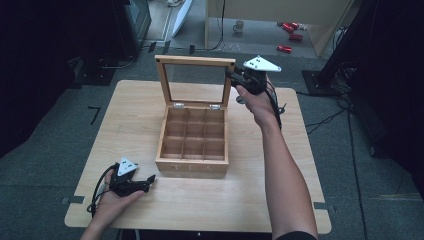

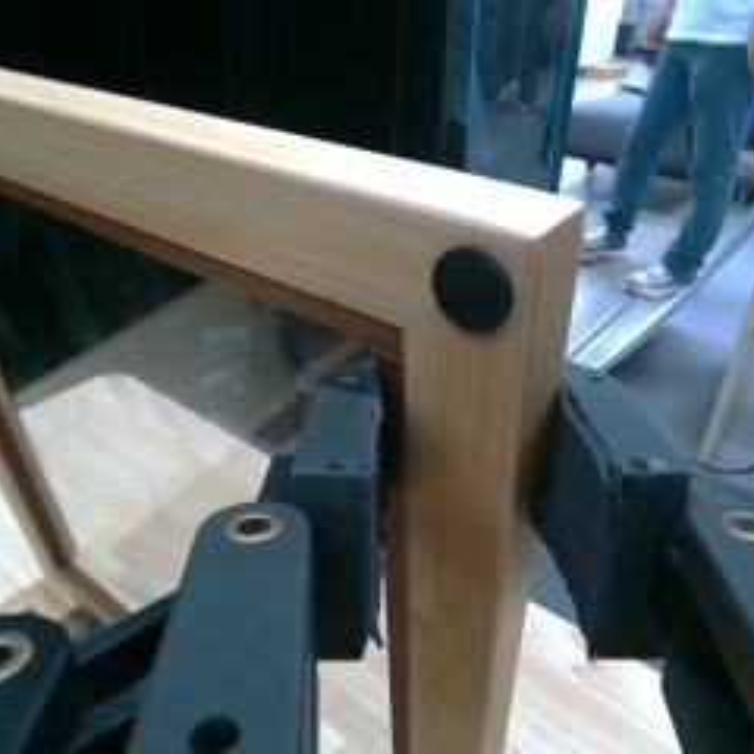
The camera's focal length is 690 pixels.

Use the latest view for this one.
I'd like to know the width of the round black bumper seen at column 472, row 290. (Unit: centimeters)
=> 1.0 cm.
